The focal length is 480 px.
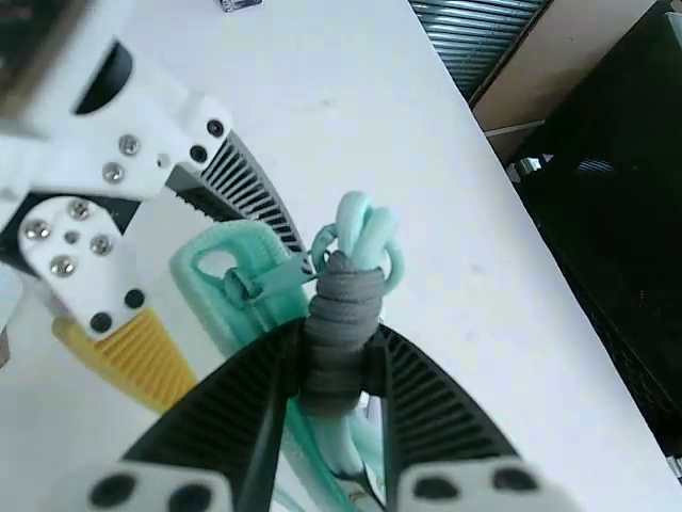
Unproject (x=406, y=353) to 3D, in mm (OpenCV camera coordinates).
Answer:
(13, 23, 116)

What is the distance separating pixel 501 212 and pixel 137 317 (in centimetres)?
37.7

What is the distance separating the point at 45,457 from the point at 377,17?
0.437m

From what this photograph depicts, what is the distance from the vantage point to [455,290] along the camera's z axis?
0.396 m

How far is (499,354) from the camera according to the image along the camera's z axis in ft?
1.292

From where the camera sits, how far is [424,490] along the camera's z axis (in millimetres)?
73

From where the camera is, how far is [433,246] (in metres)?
0.401

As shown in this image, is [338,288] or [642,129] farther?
[642,129]

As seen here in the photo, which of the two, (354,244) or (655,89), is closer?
(354,244)

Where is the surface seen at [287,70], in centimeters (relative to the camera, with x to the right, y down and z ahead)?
(-5.3, -15.4, 39.9)

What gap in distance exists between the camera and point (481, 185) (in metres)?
0.445

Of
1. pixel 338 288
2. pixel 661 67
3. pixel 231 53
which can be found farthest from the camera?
pixel 661 67

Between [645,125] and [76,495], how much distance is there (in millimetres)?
647

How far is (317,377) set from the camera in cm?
11.9

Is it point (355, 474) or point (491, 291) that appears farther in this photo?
point (491, 291)

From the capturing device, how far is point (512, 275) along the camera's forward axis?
42.5 centimetres

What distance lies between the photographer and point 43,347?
0.889 ft

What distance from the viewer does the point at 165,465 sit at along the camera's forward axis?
2.99 inches

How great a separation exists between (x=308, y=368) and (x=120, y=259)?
52 mm

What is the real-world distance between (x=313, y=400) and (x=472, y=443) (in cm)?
4.6

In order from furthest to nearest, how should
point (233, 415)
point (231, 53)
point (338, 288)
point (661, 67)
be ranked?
point (661, 67) → point (231, 53) → point (338, 288) → point (233, 415)

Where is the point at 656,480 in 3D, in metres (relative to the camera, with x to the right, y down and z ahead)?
(0.266, 0.195, 0.418)

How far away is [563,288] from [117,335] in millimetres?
411
